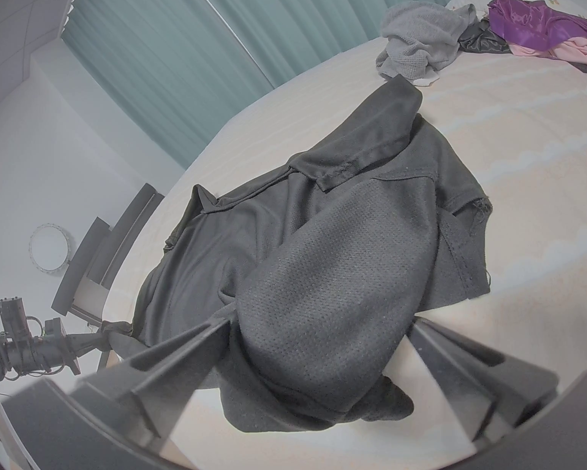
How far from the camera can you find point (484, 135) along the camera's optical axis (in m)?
0.114

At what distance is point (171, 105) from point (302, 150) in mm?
2133

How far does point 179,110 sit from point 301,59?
4.256 ft

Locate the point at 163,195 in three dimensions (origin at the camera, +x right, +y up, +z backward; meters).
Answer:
(-1.560, 0.451, -2.108)

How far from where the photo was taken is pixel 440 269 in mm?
96

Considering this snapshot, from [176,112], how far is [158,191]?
0.925m

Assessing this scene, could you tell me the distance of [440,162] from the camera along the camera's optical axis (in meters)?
0.125

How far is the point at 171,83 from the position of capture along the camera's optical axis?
1368 mm

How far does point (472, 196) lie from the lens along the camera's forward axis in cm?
9.5

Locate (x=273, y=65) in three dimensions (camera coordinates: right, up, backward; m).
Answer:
(-0.179, 1.261, -1.176)

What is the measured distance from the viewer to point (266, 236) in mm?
204

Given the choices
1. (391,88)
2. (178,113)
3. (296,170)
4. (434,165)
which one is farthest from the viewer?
(178,113)

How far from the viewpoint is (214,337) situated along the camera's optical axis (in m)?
0.078

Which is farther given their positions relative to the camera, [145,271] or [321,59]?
[321,59]

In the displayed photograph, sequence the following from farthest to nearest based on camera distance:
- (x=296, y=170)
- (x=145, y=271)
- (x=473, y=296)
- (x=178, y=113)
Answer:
(x=178, y=113)
(x=145, y=271)
(x=296, y=170)
(x=473, y=296)

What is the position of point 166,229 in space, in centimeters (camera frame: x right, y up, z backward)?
(-35.6, 1.3, -50.2)

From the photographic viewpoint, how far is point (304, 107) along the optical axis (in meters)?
0.419

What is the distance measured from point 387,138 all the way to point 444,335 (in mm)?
165

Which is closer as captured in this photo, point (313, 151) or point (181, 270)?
point (313, 151)

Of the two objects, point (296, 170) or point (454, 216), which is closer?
point (454, 216)

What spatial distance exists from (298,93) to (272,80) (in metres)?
1.036

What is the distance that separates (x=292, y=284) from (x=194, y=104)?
2.145 m

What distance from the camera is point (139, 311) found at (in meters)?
0.286
